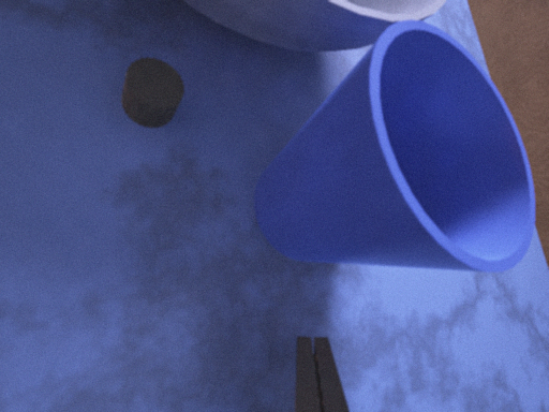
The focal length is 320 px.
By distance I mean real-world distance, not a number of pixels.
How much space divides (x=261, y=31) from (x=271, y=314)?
0.11 meters

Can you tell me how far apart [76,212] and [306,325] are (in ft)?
0.33

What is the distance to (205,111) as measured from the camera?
0.14 metres

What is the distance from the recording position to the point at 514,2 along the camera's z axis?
1.515 ft

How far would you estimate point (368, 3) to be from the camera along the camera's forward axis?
0.18 m

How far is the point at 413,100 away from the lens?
12.0 cm

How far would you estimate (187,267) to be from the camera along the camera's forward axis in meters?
0.12

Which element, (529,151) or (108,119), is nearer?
(108,119)

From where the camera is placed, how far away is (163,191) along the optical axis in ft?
0.41

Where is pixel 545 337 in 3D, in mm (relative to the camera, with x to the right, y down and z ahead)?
(206, 100, 242)

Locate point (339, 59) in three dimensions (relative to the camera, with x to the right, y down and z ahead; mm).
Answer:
(41, -92, 200)

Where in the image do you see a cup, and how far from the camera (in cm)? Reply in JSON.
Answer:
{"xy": [433, 148], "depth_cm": 12.7}

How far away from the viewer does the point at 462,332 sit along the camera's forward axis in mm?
194

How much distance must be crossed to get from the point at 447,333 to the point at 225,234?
0.484 feet

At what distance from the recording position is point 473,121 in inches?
4.52

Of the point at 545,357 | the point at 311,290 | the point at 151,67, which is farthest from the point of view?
the point at 545,357

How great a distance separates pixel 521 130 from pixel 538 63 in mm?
89

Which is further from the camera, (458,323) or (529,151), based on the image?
(529,151)

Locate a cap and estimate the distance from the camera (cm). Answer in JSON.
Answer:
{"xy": [151, 92], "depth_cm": 11.4}
